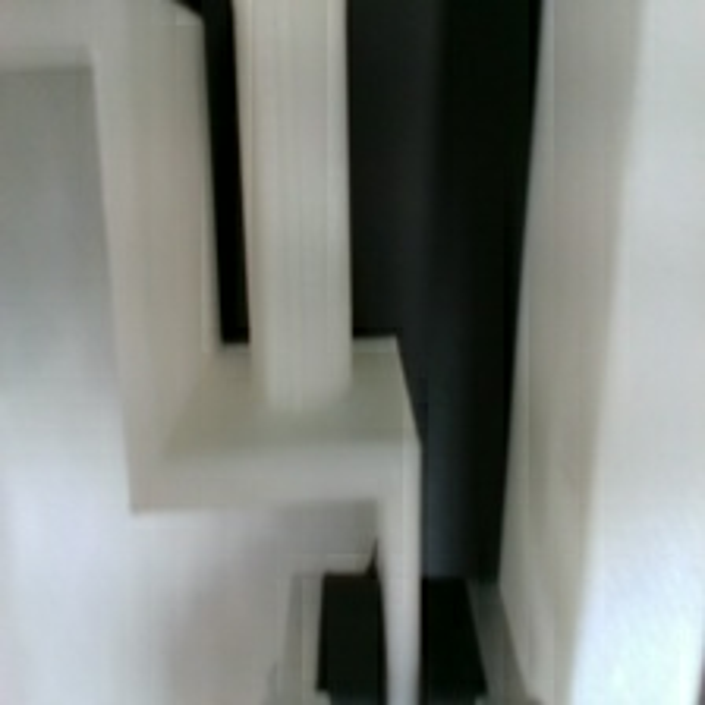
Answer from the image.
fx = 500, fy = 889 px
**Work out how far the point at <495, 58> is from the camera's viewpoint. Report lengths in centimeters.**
approx. 9.1 centimeters

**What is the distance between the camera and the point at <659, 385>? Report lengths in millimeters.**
approx. 74 millimeters

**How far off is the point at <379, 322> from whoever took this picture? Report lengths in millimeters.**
approx. 77 millimeters

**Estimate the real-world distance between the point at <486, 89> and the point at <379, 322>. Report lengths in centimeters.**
approx. 3.5 centimeters

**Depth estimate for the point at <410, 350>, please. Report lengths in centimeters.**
approx. 7.8 centimeters

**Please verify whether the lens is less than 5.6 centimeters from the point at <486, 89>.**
no

